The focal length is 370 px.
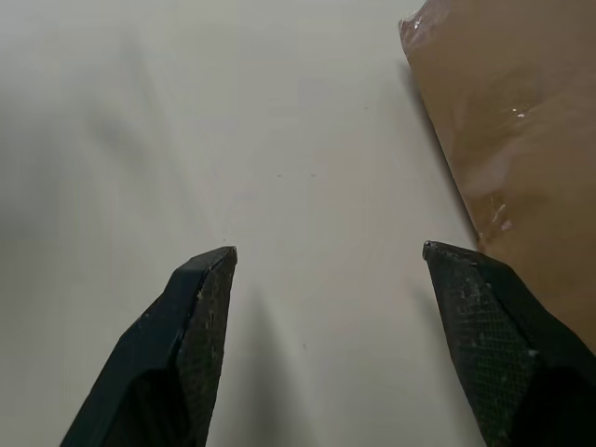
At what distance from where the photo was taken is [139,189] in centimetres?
16.4

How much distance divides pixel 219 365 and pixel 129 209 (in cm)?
9.9

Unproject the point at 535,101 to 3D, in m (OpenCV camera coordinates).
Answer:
(0.083, -0.042, 0.124)

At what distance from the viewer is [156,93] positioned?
0.201 meters

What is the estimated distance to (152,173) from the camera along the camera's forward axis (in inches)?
6.70

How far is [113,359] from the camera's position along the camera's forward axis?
60 millimetres

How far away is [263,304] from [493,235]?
0.087 m

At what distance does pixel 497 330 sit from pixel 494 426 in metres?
0.018

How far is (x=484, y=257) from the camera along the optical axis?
0.081 metres

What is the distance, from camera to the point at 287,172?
174 mm

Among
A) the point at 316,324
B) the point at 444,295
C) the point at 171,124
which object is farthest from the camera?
the point at 171,124

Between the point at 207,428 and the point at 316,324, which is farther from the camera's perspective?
the point at 316,324

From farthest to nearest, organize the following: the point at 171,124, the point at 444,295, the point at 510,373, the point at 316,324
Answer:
the point at 171,124, the point at 316,324, the point at 444,295, the point at 510,373

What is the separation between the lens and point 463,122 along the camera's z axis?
150 millimetres

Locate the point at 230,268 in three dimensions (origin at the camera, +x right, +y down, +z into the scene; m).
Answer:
(-0.017, 0.012, 0.099)

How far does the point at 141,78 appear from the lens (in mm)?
207

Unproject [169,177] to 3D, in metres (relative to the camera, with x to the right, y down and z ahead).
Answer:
(-0.057, -0.021, 0.169)

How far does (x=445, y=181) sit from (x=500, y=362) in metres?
0.122

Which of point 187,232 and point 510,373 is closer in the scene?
point 510,373

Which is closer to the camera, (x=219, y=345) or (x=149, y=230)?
(x=219, y=345)

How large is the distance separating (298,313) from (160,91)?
14.7cm

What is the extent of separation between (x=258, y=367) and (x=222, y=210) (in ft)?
0.222

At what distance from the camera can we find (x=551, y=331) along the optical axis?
6.1cm
